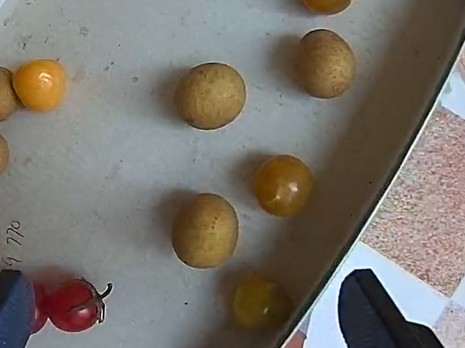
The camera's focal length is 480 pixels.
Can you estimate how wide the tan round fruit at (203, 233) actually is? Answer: 0.024 meters
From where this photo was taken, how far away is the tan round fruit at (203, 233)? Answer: 0.173 meters
